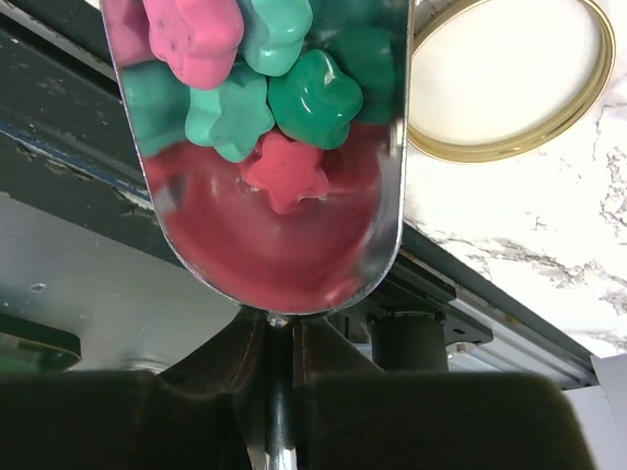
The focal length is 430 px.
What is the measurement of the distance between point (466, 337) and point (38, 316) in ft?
1.428

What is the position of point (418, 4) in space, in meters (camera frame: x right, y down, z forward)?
(0.040, -0.088, 0.164)

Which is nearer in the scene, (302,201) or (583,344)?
(302,201)

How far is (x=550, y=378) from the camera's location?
54.0 cm

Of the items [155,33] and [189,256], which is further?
[189,256]

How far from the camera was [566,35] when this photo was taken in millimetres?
171

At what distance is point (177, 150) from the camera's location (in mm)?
91

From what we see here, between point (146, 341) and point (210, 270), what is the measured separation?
438mm

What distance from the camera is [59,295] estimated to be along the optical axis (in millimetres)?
392

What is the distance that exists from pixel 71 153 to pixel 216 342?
19.7 cm

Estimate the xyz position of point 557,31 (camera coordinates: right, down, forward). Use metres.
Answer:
(0.096, -0.080, 0.170)

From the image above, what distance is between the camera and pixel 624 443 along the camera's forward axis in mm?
478

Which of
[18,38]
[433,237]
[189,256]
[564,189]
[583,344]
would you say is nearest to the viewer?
[189,256]

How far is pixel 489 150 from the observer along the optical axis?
0.219m

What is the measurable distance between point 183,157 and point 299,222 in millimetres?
29

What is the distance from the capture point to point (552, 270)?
324 millimetres

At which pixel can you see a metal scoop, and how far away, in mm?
(267, 254), 100 mm

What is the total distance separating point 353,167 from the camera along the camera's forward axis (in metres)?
0.091
